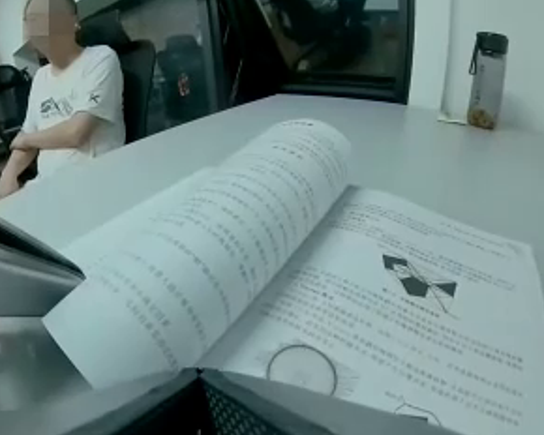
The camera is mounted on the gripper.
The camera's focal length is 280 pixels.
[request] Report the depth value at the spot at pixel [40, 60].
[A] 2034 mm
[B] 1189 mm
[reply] [A] 2034 mm
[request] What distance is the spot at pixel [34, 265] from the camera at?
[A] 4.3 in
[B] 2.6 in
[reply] [A] 4.3 in
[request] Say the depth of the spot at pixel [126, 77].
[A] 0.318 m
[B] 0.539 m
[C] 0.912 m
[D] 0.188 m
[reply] [C] 0.912 m
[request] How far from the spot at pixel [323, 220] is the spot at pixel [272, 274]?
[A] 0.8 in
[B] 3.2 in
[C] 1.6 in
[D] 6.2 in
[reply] [B] 3.2 in
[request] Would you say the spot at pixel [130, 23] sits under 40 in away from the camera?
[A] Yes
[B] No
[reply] [B] No
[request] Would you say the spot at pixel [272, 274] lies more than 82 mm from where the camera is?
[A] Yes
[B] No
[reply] [A] Yes
